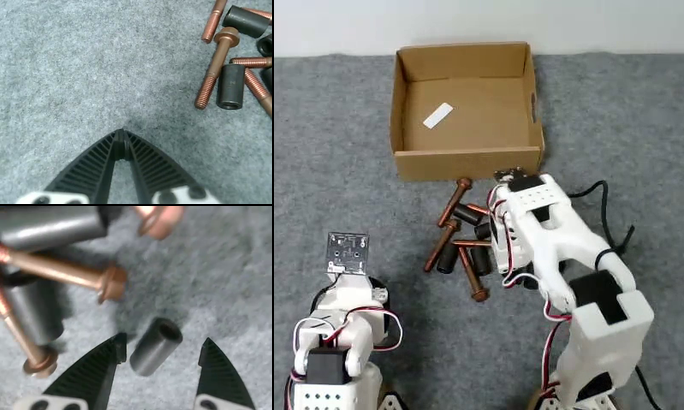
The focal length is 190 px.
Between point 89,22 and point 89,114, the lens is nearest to point 89,114.
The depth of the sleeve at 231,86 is 15cm.
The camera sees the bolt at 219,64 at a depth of 16cm.
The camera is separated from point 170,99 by 16cm.
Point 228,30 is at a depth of 16cm.
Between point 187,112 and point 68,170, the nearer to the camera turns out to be point 68,170.
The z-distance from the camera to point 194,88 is 17cm.
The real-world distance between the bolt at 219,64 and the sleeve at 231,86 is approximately 2cm.
